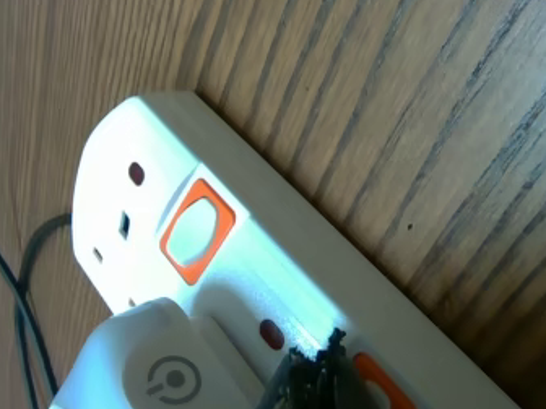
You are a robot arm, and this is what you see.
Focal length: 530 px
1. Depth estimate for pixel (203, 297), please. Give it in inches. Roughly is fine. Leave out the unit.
5
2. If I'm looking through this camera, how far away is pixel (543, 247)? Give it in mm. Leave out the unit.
88
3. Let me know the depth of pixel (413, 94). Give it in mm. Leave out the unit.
101
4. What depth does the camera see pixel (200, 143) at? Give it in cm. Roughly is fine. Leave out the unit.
13
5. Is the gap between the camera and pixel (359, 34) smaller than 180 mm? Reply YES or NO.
YES.
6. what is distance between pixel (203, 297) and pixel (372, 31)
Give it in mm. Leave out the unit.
70
